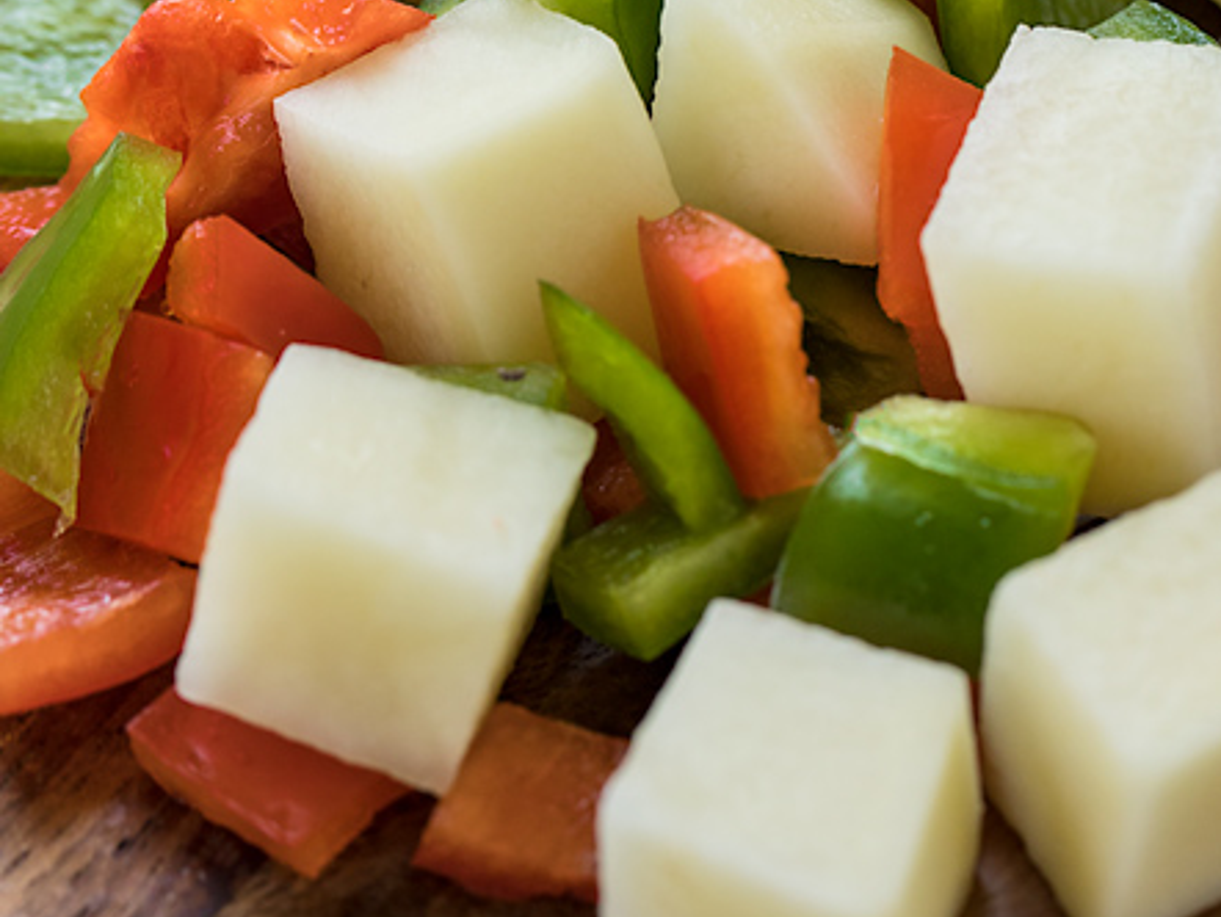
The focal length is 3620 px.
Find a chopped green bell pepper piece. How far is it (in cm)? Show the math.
Position in the image: (932, 520)
Opposite edges: (780, 611), (1078, 423)
Span in pixels = √((1078 − 780)² + (611 − 423)²) = 352 px
Real span ≈ 1.9 cm
Depth = focal length × real span ÷ span in pixels = 3620 × 1.9 ÷ 352 = 19.5 cm
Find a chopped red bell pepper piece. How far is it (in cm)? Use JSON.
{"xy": [230, 87], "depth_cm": 21.7}
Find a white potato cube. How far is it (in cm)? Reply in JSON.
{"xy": [788, 852], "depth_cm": 18.1}
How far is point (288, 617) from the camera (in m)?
0.194
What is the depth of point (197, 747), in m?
0.200
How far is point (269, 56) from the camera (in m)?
0.217
